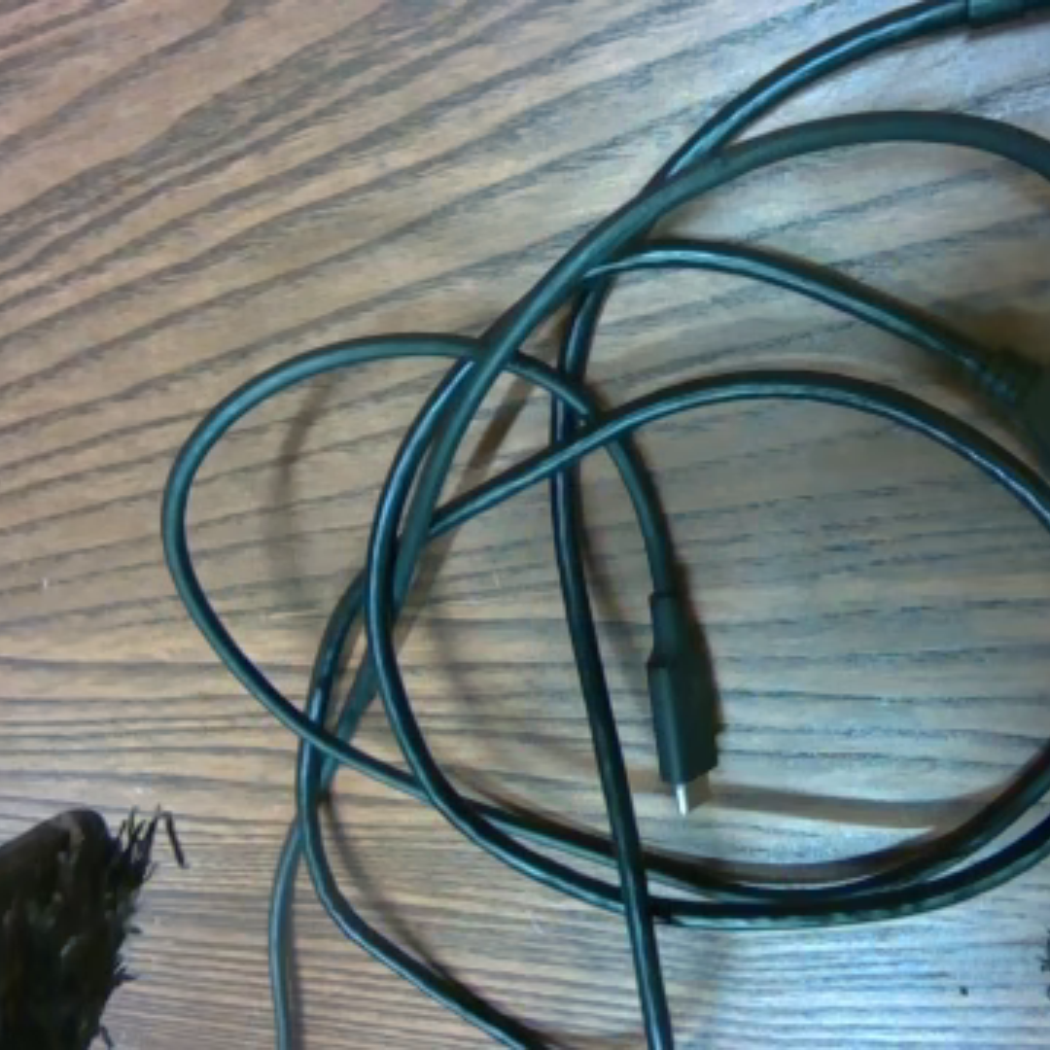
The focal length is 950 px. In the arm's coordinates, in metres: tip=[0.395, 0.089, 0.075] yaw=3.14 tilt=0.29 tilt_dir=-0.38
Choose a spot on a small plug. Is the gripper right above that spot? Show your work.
Small plug: at (686, 713)
Going straight down, the gripper lands at: (736, 575)
Offset right in the picture: about -0.008 m
Offset up in the picture: about -0.026 m
Picture right, in the arm's axes = (cos(yaw), sin(yaw)) = (cos(3.14), sin(3.14)) = (-1.000, 0.002)
Picture up, in the arm's axes = (-sin(yaw), cos(yaw)) = (-0.002, -1.000)
Move = offset right * picture right + offset up * picture up = -0.008 * (-1.000, 0.002) + (-0.026) * (-0.002, -1.000) = (0.008, 0.026) m
Goal = tip + move = (0.395, 0.089) + (0.008, 0.026) = (0.403, 0.115) m
Distance to move = sqrt(0.008^2 + 0.026^2) = 0.027 m
Lined up (within 0.02 m)? 0.027 >= 0.02, so no
